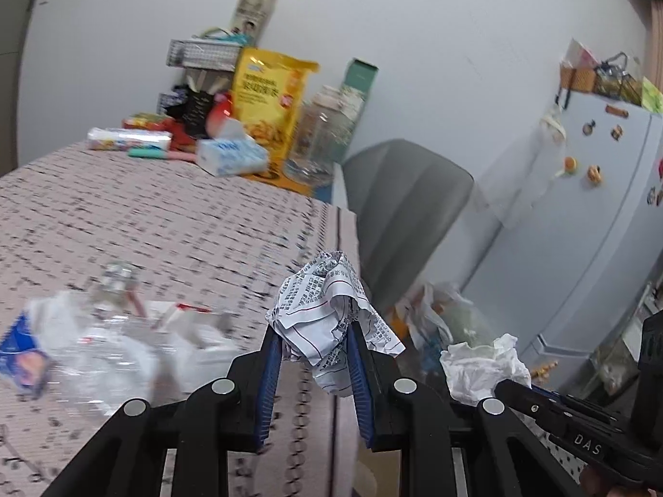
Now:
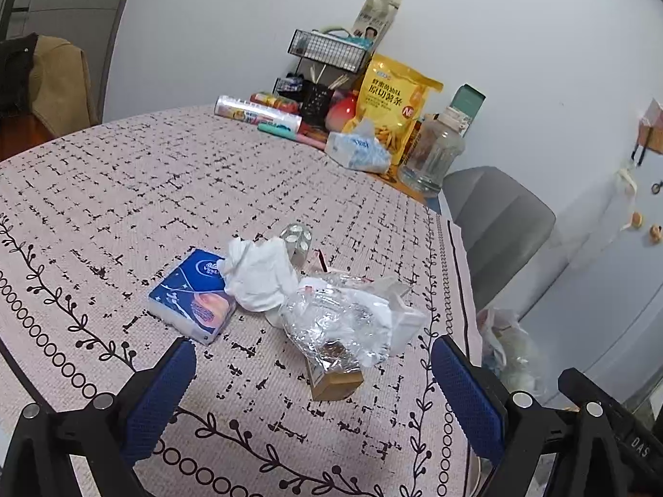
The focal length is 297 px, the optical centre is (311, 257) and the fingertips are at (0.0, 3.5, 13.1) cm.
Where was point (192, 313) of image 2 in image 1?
[15, 374]
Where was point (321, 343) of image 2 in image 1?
[86, 398]
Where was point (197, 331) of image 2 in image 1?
[21, 389]
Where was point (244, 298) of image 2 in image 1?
[52, 353]
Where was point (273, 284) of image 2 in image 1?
[67, 337]
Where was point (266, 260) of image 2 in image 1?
[57, 316]
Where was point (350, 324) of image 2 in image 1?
[117, 376]
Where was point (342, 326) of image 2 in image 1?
[110, 378]
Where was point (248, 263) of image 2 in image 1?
[45, 321]
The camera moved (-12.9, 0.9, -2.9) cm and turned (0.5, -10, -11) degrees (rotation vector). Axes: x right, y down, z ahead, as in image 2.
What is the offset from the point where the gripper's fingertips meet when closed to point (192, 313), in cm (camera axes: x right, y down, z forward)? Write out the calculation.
Same point in image 1: (15, 374)
Lens distortion: too large to triangulate
Estimated depth ≈ 18.7 cm
Right of the camera ≈ -8.1 cm
Down from the camera ≈ 3.9 cm
Offset = (right, down, depth) − fingertips = (-8.1, 3.9, 18.7) − (0.0, 3.5, 13.1) = (-8.1, 0.4, 5.6) cm
Between the fingers? no
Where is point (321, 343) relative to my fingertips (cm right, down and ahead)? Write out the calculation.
Same point in image 1: (86, 398)
Lens distortion: too large to triangulate
Estimated depth ≈ 16.6 cm
Right of the camera ≈ 0.6 cm
Down from the camera ≈ 5.0 cm
Offset = (right, down, depth) − fingertips = (0.6, 5.0, 16.6) − (0.0, 3.5, 13.1) = (0.6, 1.5, 3.5) cm
Between the fingers? no
